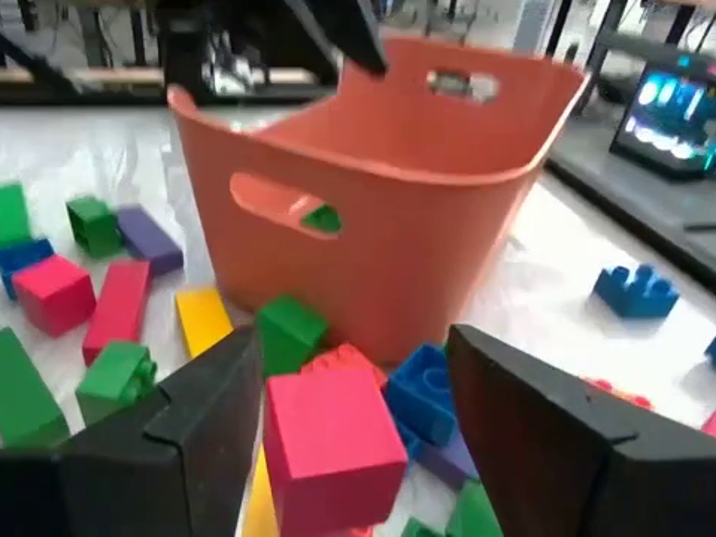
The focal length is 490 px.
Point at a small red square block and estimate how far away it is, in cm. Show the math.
Position in the image: (54, 284)
Edge pixels: (40, 261), (73, 328)
Span in pixels = sqrt((73 - 40)^2 + (328 - 261)^2) = 75 px
True span: about 4.2 cm
Distance = focal length * true span / span in pixels = 490 * 4.2 / 75 = 27.4 cm
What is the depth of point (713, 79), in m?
2.649
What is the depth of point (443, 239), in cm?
19.5
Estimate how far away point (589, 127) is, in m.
3.506
